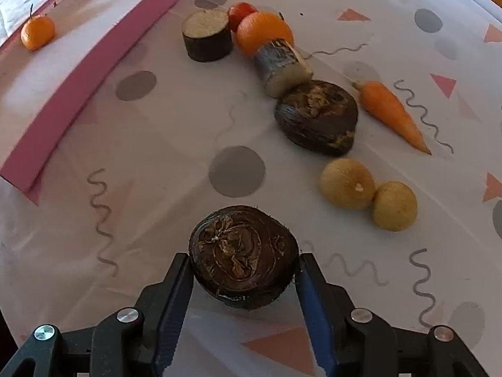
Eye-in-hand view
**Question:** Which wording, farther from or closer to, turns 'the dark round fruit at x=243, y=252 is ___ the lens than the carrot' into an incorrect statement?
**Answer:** farther from

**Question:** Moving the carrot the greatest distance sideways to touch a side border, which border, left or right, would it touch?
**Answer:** left

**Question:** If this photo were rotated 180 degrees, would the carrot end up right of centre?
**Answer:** no

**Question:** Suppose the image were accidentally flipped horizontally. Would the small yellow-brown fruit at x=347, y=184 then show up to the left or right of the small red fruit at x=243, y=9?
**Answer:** left

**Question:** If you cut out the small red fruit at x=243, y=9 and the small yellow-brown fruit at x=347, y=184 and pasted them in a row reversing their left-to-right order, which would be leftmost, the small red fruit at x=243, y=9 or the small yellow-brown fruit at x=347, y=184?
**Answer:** the small yellow-brown fruit

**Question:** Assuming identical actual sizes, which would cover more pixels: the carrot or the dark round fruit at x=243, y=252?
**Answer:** the dark round fruit

